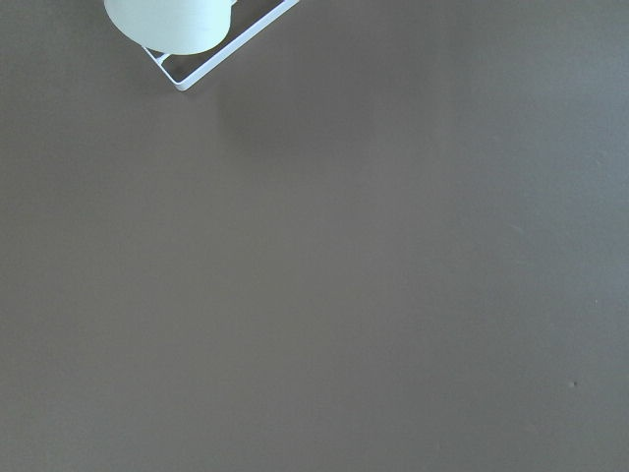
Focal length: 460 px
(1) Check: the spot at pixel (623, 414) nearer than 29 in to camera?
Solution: Yes
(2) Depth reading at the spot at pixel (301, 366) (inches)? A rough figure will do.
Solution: ~13 in
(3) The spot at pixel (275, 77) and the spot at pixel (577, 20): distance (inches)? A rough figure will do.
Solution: ~10 in
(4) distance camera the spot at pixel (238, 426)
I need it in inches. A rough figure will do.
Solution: ~13 in
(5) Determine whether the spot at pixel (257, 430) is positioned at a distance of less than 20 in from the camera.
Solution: Yes
